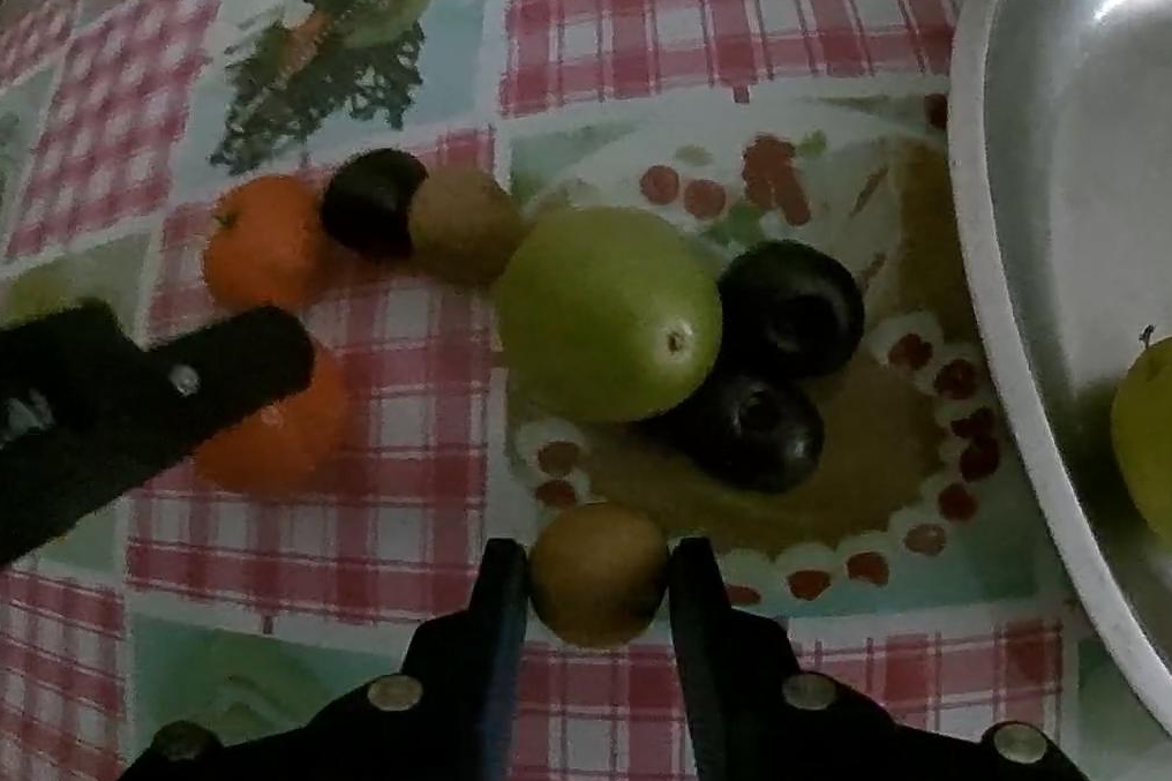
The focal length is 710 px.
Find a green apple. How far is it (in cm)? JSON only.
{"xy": [608, 312], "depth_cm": 10.7}
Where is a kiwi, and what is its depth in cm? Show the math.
Position in the image: (602, 556)
Edge pixels: (599, 502), (599, 647)
Size in the image = 647 - 502 = 145 px
Actual size ~ 2.5 cm
Distance = focal length * actual size / size in the image = 710 * 2.5 / 145 = 12.2 cm
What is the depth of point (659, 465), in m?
0.144
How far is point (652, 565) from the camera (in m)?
0.117
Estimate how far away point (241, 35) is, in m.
0.211
